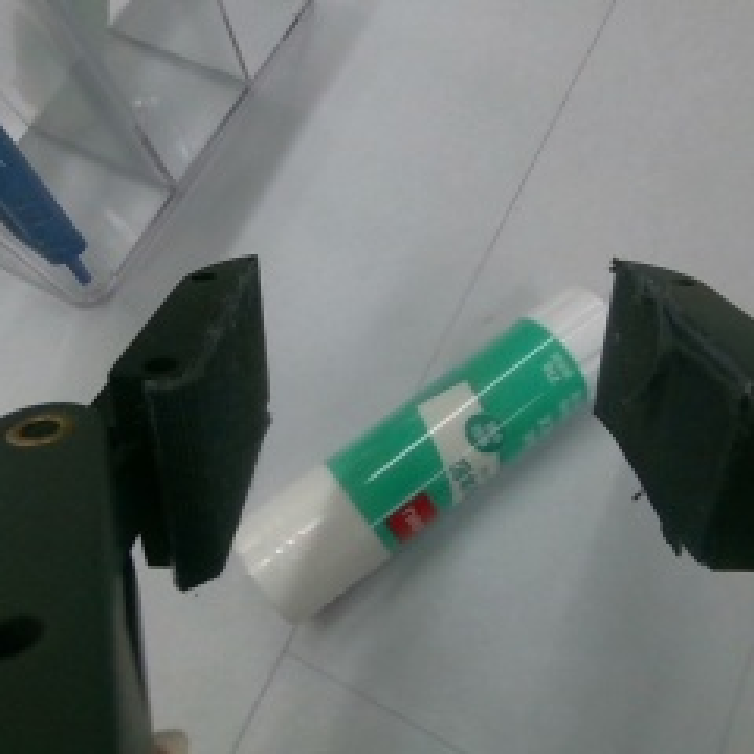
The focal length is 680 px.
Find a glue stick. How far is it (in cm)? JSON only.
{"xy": [318, 538], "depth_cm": 14.2}
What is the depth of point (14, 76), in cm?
13.5
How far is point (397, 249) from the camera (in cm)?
18.7
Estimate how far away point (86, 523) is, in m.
0.064
